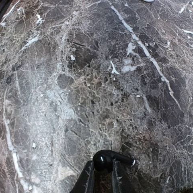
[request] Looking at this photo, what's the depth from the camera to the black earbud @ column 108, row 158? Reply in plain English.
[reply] Approximately 9.4 centimetres.
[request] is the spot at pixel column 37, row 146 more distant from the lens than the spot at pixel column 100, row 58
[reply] No.
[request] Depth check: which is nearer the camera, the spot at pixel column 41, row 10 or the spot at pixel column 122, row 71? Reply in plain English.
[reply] It's the spot at pixel column 122, row 71.
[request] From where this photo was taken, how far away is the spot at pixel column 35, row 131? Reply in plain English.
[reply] It's roughly 11.5 centimetres from the lens.
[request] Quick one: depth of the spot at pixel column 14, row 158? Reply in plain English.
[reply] Close to 10.5 centimetres.
